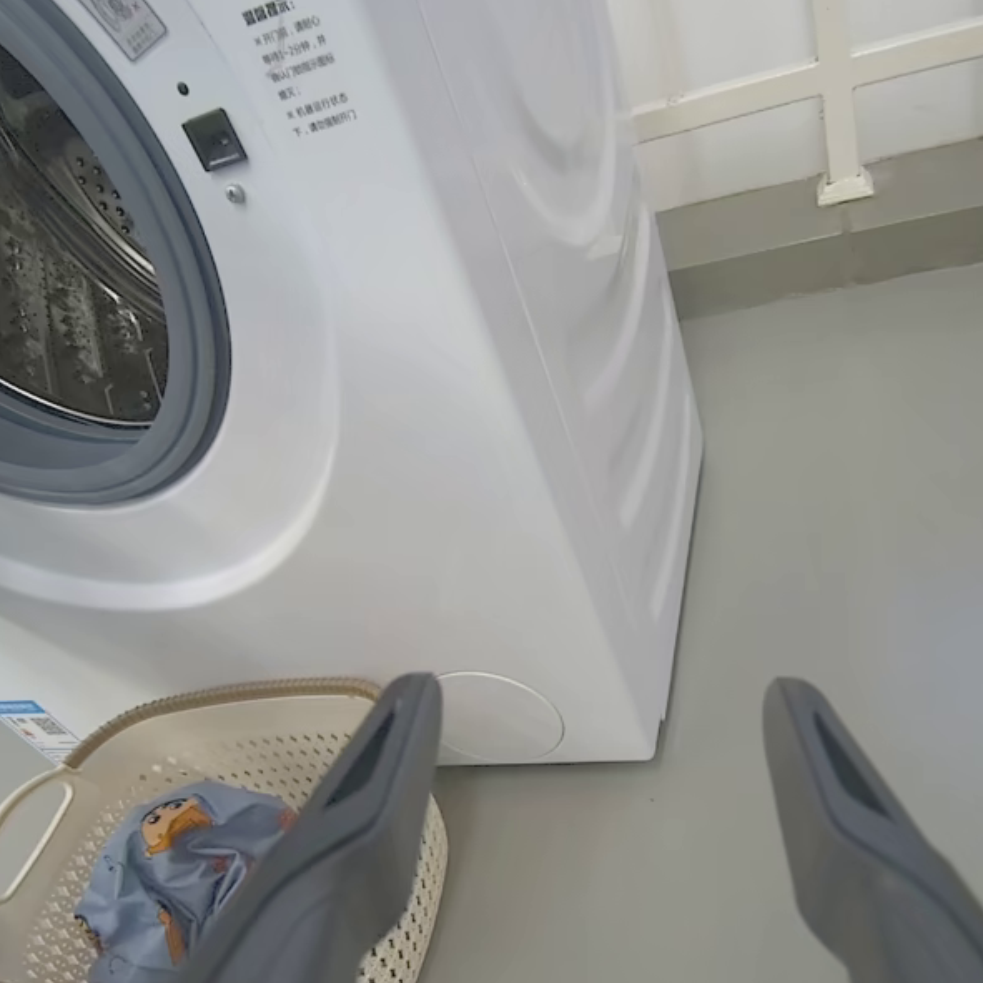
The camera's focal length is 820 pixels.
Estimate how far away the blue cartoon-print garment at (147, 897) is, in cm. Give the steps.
Physical size ≈ 14.8 cm
Edge pixels: (90, 971), (233, 788)
Size in pixels = sqrt((233 - 90)^2 + (971 - 788)^2) = 232 px
Depth = focal length * physical size / size in pixels = 820 * 14.8 / 232 = 52.3 cm
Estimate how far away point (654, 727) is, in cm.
55.6
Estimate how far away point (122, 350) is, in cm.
59.0
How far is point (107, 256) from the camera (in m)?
0.612
